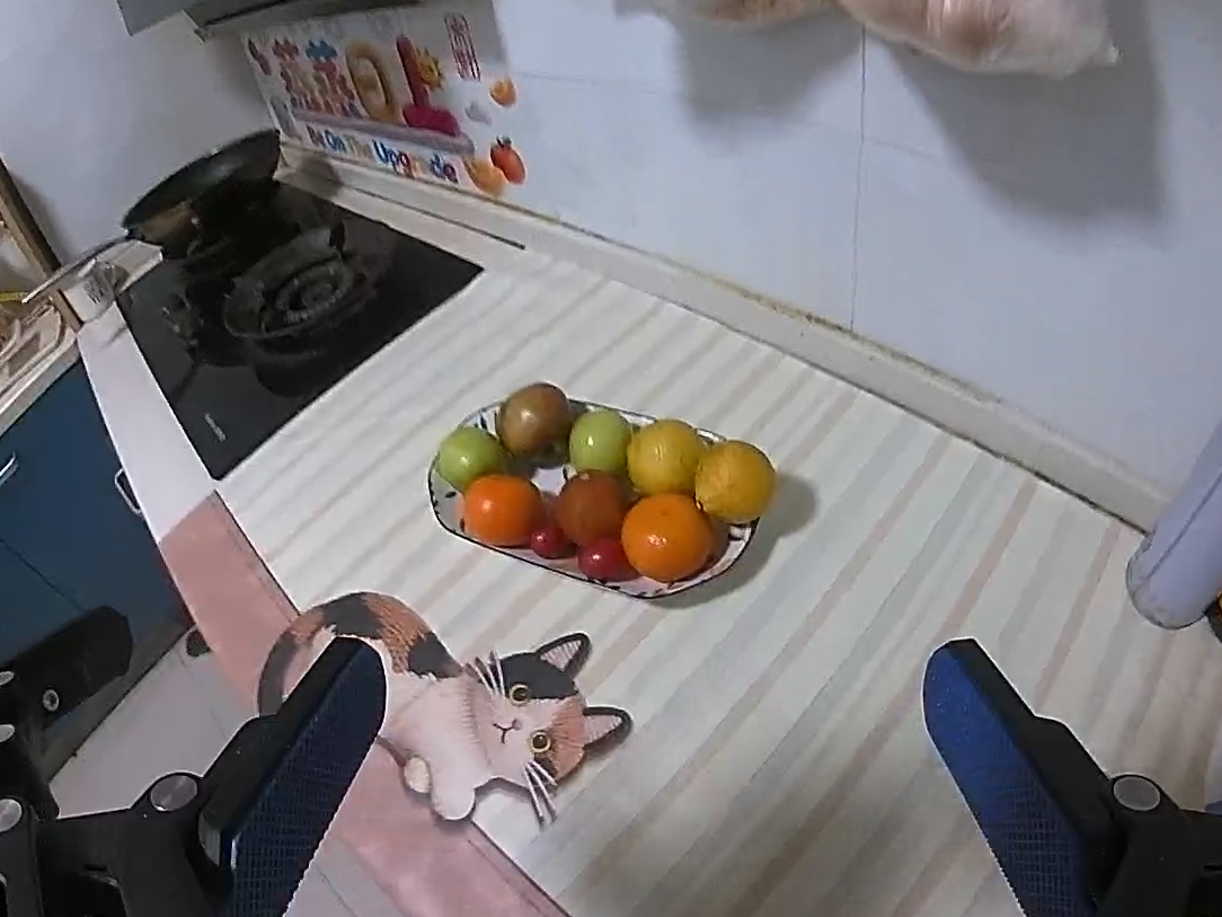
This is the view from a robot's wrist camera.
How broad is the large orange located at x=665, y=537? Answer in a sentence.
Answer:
The real-world width of the large orange located at x=665, y=537 is close to 2.4 inches.
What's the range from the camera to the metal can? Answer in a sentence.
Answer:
From where the picture was taken, the metal can is about 14.5 inches away.
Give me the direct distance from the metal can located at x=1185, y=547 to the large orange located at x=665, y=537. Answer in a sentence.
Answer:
As the crow flies, the metal can located at x=1185, y=547 to the large orange located at x=665, y=537 is 14.5 inches.
